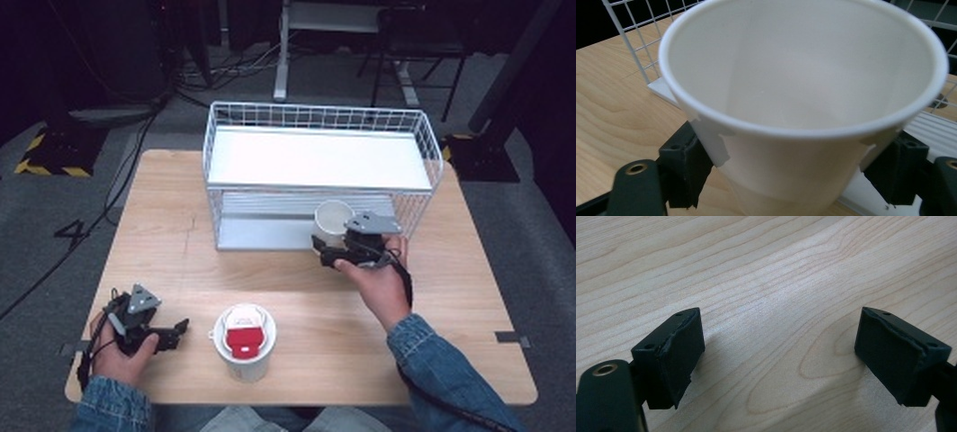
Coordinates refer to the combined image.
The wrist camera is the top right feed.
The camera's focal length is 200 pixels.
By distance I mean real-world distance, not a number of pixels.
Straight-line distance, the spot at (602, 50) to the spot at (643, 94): 17.6 centimetres.
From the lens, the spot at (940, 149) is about 19.6 centimetres away.
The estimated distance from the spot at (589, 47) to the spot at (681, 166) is 44.7 centimetres.
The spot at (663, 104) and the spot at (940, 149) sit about 32.3 centimetres from each other.
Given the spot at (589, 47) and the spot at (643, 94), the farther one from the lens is the spot at (589, 47).
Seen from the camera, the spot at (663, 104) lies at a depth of 26.0 centimetres.
